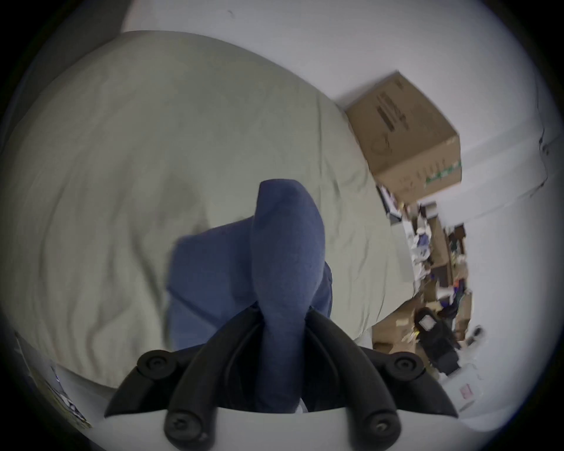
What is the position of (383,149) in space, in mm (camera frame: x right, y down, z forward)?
(507, -383, 682)

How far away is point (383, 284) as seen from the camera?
1.550ft

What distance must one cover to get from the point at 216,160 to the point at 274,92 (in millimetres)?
404

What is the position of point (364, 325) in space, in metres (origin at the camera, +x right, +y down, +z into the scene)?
(0.218, 0.265, 0.360)

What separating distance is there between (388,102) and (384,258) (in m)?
0.86

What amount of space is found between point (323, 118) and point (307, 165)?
36.9 centimetres

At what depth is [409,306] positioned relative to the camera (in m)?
1.01

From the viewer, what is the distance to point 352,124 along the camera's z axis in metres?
0.86

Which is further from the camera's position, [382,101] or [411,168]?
[382,101]

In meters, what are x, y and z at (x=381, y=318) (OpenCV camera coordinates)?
(0.315, 0.295, 0.419)

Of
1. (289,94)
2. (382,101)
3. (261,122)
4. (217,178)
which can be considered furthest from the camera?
(382,101)

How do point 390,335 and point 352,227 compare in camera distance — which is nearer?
point 352,227

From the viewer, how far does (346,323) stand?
0.32 meters

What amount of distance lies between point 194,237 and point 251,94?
17.10 inches

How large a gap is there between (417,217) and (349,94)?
97.2cm

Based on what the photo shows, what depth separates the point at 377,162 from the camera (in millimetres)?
705

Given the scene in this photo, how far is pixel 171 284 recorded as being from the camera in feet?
0.56

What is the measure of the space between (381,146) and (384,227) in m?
0.43

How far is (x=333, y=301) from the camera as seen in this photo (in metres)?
0.32

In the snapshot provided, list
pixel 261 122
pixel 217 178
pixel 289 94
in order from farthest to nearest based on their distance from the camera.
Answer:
pixel 289 94 > pixel 261 122 > pixel 217 178

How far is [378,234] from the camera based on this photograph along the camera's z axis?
54.6 cm

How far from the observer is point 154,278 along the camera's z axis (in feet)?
0.53
